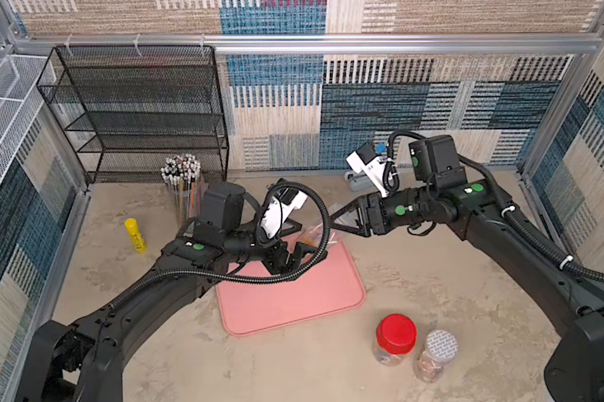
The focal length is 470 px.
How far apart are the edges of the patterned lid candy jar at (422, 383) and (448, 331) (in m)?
0.137
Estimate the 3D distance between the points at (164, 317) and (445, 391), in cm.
57.6
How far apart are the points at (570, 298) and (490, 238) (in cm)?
11.9
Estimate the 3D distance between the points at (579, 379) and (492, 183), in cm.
26.4
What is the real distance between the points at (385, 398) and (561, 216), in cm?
65.4
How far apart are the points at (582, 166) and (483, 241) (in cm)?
63.1
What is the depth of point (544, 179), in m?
1.206
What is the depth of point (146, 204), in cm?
117.6
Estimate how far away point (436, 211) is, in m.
0.648
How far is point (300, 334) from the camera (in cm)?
95.0
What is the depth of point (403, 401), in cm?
86.2
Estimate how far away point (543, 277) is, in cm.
52.3
